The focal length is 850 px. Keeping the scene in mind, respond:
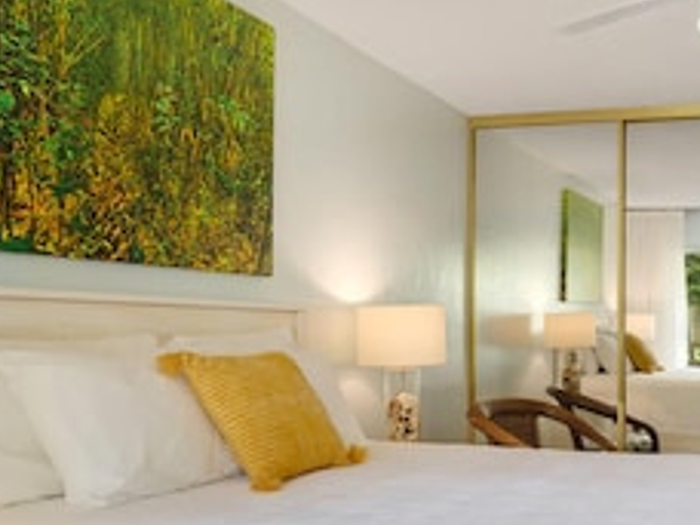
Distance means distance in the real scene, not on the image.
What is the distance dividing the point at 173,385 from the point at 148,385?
0.29 ft

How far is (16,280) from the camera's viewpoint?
2519 mm

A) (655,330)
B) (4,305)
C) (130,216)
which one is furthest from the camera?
(655,330)

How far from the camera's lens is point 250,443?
7.41ft

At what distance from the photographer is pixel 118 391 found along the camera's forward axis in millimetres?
2183

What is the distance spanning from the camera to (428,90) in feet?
15.0

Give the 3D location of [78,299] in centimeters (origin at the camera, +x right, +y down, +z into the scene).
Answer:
(-67, 12, 253)

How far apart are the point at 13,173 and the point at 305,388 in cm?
89

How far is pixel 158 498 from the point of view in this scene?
6.95 feet

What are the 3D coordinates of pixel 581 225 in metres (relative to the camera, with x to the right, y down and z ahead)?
(1.32, -0.22, 4.80)

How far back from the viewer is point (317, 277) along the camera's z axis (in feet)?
11.9

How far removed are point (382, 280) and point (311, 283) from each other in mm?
573

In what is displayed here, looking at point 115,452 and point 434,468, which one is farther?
point 434,468

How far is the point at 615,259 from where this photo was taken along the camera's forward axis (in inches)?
182

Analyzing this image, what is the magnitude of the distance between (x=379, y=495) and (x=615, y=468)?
2.53 ft

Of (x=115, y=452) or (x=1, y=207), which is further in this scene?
(x=1, y=207)

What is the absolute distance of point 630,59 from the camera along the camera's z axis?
12.5 feet

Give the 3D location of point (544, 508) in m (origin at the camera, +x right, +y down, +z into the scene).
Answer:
(0.44, 0.56, 1.87)

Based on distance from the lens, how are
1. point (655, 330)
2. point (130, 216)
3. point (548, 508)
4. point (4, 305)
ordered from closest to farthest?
point (548, 508) → point (4, 305) → point (130, 216) → point (655, 330)

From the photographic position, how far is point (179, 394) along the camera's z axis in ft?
7.68

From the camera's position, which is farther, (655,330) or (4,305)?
(655,330)

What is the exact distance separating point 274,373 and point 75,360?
1.76 ft

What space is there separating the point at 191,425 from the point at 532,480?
0.88 metres
